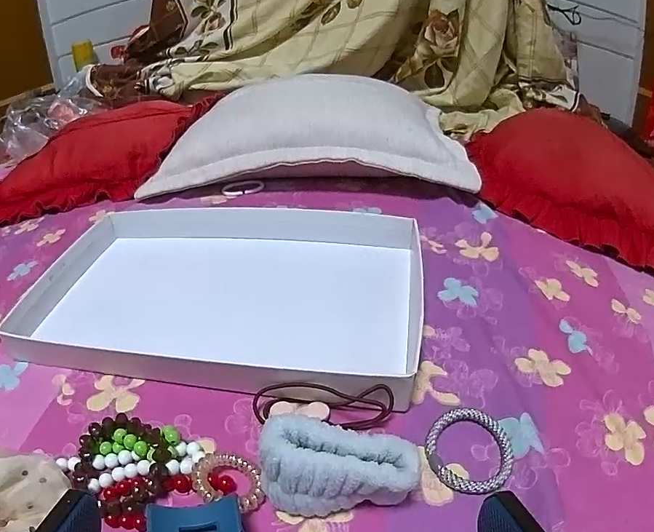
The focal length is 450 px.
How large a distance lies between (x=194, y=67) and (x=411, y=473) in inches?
38.96

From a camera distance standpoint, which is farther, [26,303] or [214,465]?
[26,303]

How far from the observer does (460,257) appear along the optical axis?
430 millimetres

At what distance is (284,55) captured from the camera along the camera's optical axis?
3.173 feet

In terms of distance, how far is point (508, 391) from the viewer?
0.282 metres

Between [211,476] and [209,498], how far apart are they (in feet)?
0.056

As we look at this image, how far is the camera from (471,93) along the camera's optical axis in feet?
3.289

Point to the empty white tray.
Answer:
(413,296)

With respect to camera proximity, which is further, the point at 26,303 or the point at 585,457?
the point at 26,303

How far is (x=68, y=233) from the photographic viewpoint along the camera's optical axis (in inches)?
20.17

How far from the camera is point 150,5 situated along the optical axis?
3.530ft

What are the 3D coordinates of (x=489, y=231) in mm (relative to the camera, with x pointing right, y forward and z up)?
(175, 467, 43)

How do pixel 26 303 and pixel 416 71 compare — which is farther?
pixel 416 71

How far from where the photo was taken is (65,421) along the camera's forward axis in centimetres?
26.3

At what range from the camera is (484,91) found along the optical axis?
1.005m

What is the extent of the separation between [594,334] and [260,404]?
0.284 m

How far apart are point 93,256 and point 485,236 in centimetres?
41.5

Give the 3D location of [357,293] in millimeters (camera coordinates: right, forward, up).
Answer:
(26, 379, -23)
